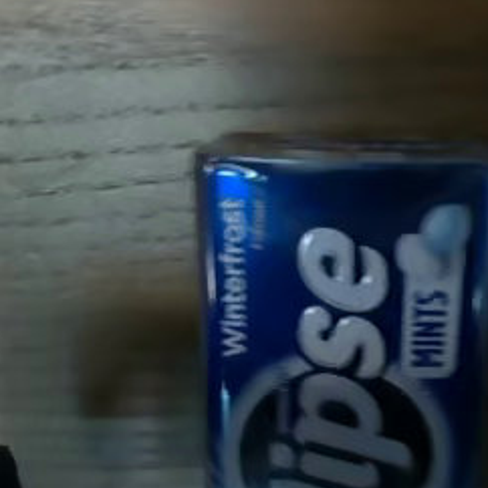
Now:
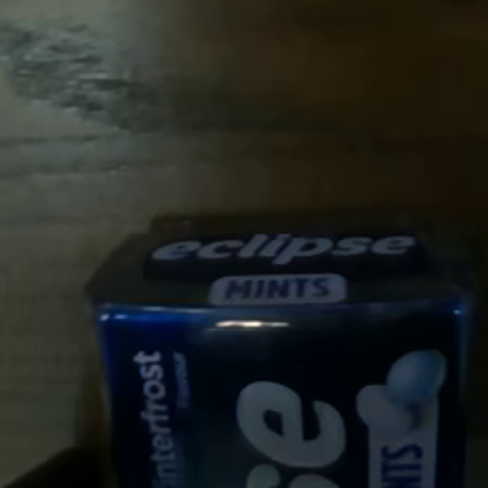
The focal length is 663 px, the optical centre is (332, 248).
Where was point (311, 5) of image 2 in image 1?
out of view
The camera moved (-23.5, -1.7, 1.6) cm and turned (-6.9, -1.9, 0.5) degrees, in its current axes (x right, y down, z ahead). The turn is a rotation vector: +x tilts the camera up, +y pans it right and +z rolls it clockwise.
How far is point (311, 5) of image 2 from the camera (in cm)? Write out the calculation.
Match in image 1: out of view, so can't triangulate
Depth ~ 7.7 cm
